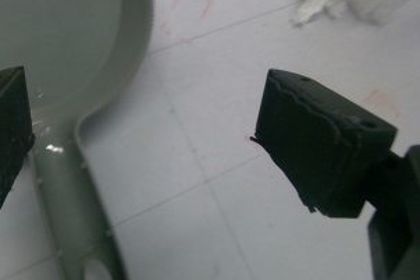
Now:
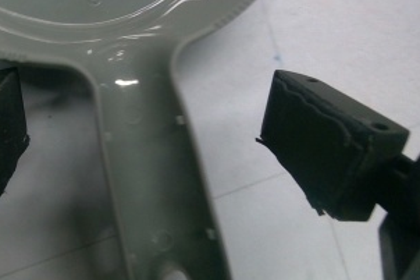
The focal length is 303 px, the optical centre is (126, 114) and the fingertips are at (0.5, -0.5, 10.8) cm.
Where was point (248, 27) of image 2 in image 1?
[148, 93]
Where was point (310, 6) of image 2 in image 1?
[193, 71]
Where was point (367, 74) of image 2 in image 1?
[242, 112]
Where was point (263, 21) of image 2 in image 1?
[159, 87]
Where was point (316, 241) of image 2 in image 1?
[218, 239]
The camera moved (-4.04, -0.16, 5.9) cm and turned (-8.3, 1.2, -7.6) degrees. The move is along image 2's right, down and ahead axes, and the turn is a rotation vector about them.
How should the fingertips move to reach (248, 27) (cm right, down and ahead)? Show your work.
In image 1: (148, 93)
Lens distortion: small
Without the rotation = (148, 93) rotated by (8.3, -1.2, 7.6) degrees = (148, 51)
Parallax in x = 148 − 248 = -100 px
Pixels from centre = 148 − 126 = 22 px
Depth = (focal length × move right − pixels from centre × move ahead) / parallax = (303 × (-4.04) − 22 × 5.9) / (-100) = (-1224.12 − 129.8) / (-100) = -1353.92 / (-100) = 13.5 cm
Right of the camera = (x − centre x) × depth / focal length = (248 − 126) × 13.5 / 303 = 5.4 cm
Down from the camera = (y − centre y) × depth / focal length = (27 − 114) × 13.5 / 303 = -3.9 cm
Offset = (right, down, depth) − fingertips = (5.4, -3.9, 13.5) − (0.5, -0.5, 10.8) = (4.9, -3.4, 2.7) cm
Would closing now pinch that exact spot? no
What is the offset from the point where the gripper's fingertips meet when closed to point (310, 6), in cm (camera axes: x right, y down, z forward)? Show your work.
In image 1: (193, 71)
Lens distortion: small
Without the rotation = (193, 71) rotated by (8.3, -1.2, 7.6) degrees = (196, 35)
Parallax in x = 196 − 310 = -114 px
Pixels from centre = 196 − 126 = 70 px
Depth = (focal length × move right − pixels from centre × move ahead) / parallax = (303 × (-4.04) − 70 × 5.9) / (-114) = (-1224.12 − 413) / (-114) = -1637.12 / (-114) = 14.4 cm
Right of the camera ≈ 8.9 cm
Down from the camera ≈ -5.2 cm
Offset = (right, down, depth) − fingertips = (8.9, -5.2, 14.4) − (0.5, -0.5, 10.8) = (8.4, -4.7, 3.6) cm
Would closing now pinch that exact spot? no
